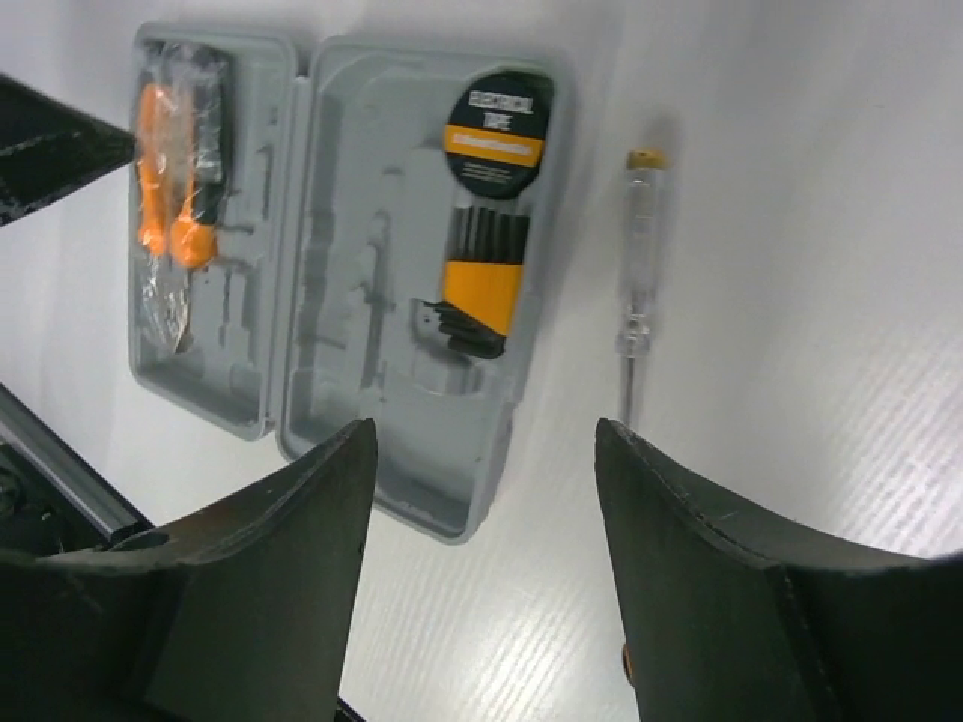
Relative to the end effector, the grey case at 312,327 falls on the left.
For alignment with the screwdriver at 647,164, the direction of travel is right.
Projected onto the approach axis, the distance from the fingertips to the screwdriver at 647,164 comes to 12.2 cm.
Right now, the tape measure is 13.3 cm from the gripper tips.
